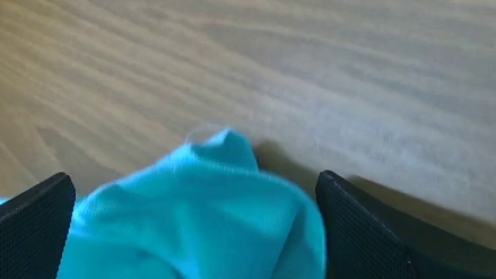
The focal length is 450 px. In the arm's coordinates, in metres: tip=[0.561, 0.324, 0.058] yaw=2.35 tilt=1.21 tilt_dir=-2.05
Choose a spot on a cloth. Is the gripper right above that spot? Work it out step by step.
Cloth: pixel (196, 261)
Where the gripper would land: (191, 181)
Error right in the image ≈ -0.001 m
Error up in the image ≈ -0.025 m
Image right, in the arm's axes = (cos(yaw), sin(yaw)) = (cos(2.35), sin(2.35)) = (-0.703, 0.711)
Image up, in the arm's axes = (-sin(yaw), cos(yaw)) = (-0.711, -0.703)
Move = error right × image right + error up × image up = -0.001 × (-0.703, 0.711) + (-0.025) × (-0.711, -0.703) = (0.018, 0.017) m
Goal = tip + move = (0.561, 0.324) + (0.018, 0.017) = (0.579, 0.341) m
Distance to move = √(0.018² + 0.017²) = 0.025 m
Lined up (within 0.02 m)? 0.025 ≥ 0.02, so no
